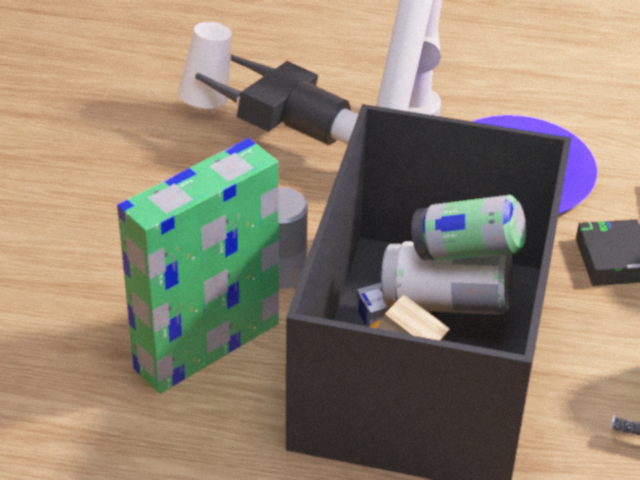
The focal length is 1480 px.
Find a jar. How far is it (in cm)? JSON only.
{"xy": [447, 281], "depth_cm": 175.3}
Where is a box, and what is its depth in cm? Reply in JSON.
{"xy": [201, 263], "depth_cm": 168.4}
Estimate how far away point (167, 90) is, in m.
2.21
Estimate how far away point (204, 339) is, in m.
1.77
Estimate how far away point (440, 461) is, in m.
1.66
